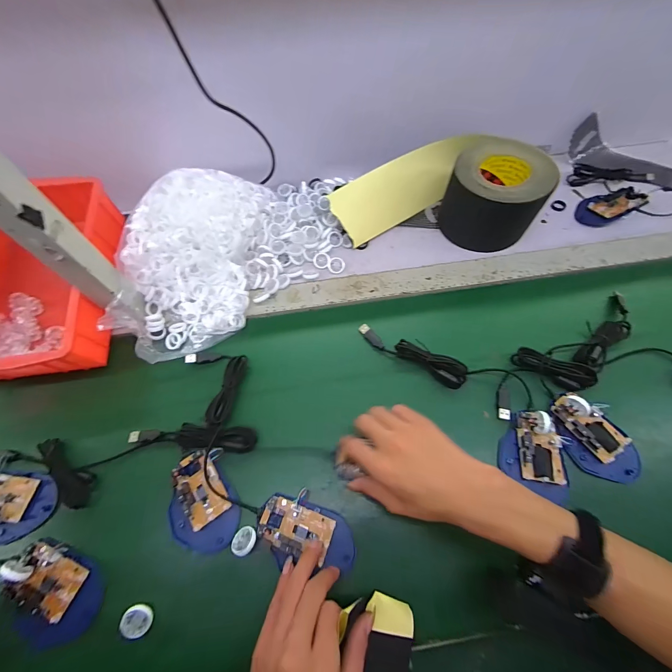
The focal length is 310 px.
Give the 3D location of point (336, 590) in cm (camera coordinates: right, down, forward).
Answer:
(0.1, 26.0, 31.8)

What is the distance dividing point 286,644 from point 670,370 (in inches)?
22.05

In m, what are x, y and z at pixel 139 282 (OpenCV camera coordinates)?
(-0.295, -0.080, 0.468)

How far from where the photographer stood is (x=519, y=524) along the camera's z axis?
248 mm

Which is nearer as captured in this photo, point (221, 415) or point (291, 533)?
point (291, 533)

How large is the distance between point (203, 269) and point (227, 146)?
328 mm

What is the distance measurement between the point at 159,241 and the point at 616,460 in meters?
0.68

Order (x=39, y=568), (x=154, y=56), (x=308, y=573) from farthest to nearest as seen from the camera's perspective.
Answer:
(x=154, y=56) → (x=39, y=568) → (x=308, y=573)

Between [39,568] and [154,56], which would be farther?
[154,56]

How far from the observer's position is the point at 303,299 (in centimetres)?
50.4

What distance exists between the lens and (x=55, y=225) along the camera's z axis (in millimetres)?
338

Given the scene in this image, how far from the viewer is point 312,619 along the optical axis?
10.26 inches

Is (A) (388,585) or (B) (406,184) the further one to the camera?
(B) (406,184)

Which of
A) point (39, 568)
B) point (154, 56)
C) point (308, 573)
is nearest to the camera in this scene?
point (308, 573)

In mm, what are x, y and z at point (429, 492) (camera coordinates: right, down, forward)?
(84, 141, 280)

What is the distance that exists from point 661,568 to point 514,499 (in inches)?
4.67

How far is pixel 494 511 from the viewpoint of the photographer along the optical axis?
25.3cm

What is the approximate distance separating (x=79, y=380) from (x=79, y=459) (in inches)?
4.81

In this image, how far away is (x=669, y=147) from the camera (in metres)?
0.70

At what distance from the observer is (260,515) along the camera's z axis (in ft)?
1.15

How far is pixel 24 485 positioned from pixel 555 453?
2.100 feet

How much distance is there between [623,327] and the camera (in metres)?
0.44

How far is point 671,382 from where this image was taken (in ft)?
1.37
